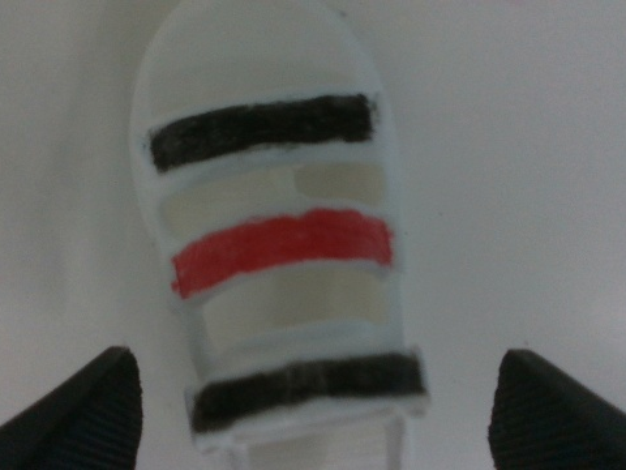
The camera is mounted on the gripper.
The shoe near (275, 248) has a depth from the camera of 4.0 in.
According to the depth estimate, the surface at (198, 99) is 4.3 in from the camera.
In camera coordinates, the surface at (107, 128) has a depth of 5.5 in.
